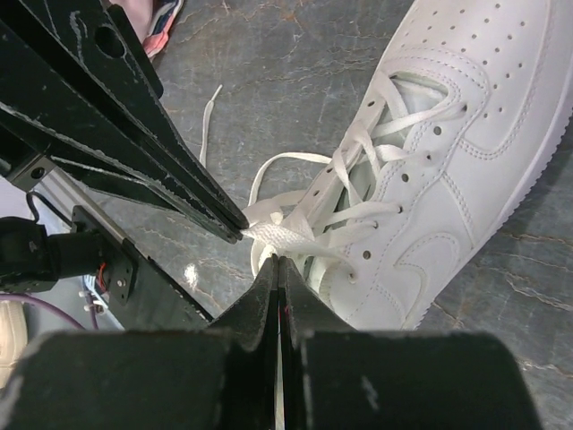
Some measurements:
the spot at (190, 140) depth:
0.379m.
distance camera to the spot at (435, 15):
0.164m.
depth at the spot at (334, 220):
0.156m.
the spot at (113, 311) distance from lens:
0.502m.
